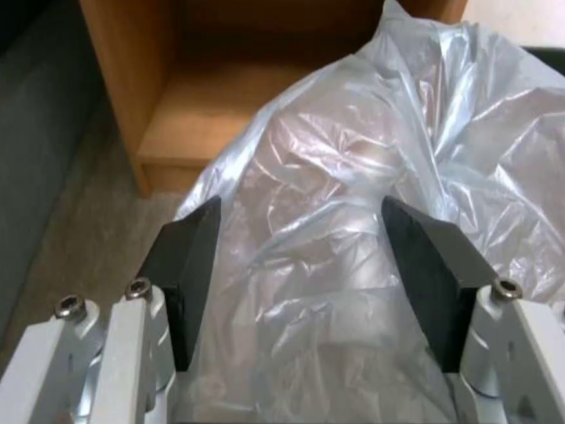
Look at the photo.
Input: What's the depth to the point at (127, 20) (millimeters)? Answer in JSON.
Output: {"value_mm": 391}
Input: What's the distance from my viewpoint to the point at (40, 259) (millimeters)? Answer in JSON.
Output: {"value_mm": 419}
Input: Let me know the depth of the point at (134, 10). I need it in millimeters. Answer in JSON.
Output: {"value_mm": 406}
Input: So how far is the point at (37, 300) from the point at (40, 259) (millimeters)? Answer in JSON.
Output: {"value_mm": 49}
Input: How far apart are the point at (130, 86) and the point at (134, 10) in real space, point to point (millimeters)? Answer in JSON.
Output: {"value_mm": 75}
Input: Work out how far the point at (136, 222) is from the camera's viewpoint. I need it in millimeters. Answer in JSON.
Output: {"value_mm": 459}
